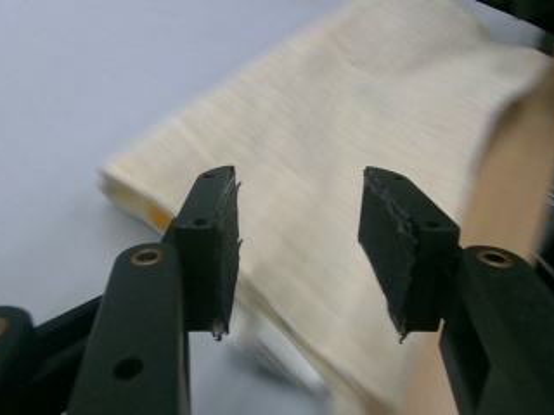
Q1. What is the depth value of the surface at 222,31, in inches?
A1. 10.4 in.

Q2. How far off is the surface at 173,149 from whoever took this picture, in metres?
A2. 0.185 m.

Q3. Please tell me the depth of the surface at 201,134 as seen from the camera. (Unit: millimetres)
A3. 197 mm.

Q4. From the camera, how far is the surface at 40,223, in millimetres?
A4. 157 mm.

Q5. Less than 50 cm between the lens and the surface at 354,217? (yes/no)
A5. Yes.

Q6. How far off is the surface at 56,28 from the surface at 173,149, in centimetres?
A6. 13.8 cm.

